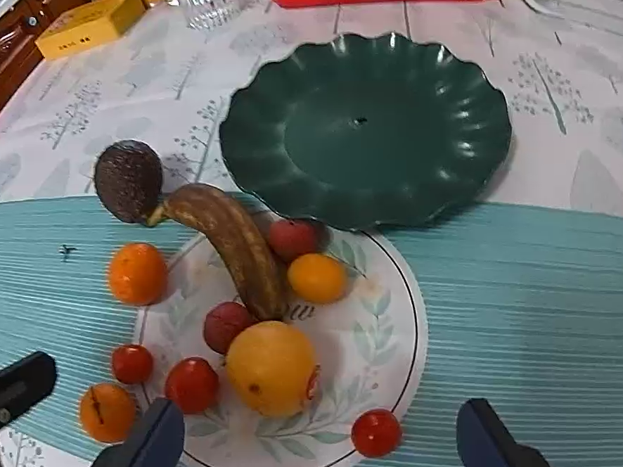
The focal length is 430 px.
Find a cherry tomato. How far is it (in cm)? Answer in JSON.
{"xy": [377, 432], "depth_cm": 22.3}
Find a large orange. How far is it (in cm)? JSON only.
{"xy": [271, 367], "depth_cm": 22.3}
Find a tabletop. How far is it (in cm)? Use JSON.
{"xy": [600, 295], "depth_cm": 25.7}
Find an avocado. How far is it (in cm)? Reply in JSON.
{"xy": [127, 179], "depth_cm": 30.6}
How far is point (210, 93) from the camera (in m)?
0.414
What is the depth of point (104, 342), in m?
0.299
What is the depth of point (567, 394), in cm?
23.3
